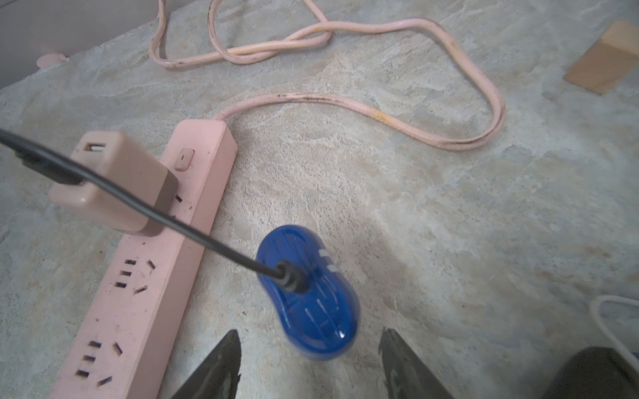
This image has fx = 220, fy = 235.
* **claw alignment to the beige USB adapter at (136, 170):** left by 9.8 centimetres, then up by 5.1 centimetres
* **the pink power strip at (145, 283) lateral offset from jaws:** left by 9.7 centimetres
